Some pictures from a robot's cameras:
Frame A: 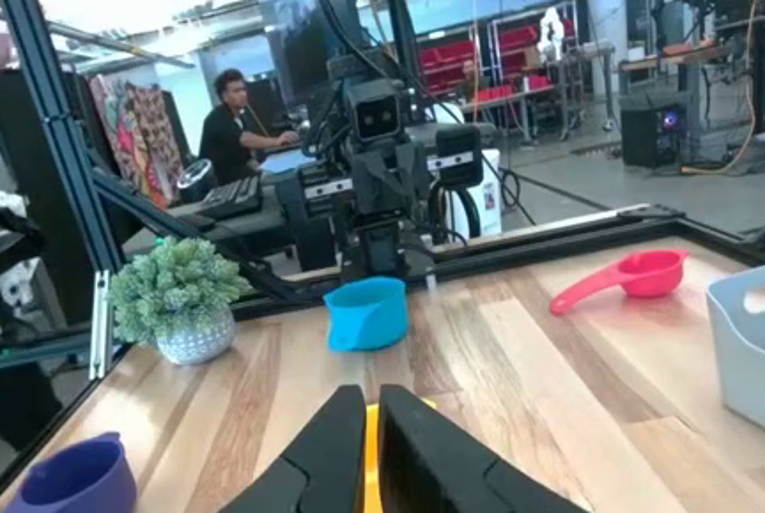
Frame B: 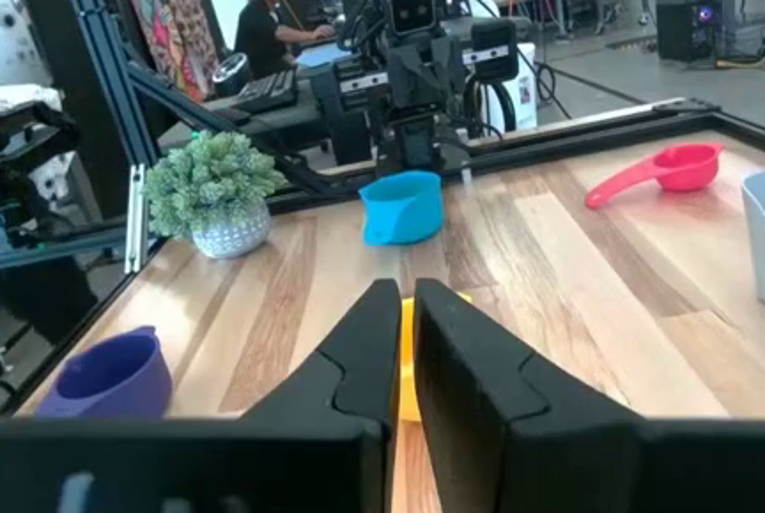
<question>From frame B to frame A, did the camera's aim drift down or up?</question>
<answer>up</answer>
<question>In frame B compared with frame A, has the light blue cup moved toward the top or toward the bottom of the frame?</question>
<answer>toward the top</answer>
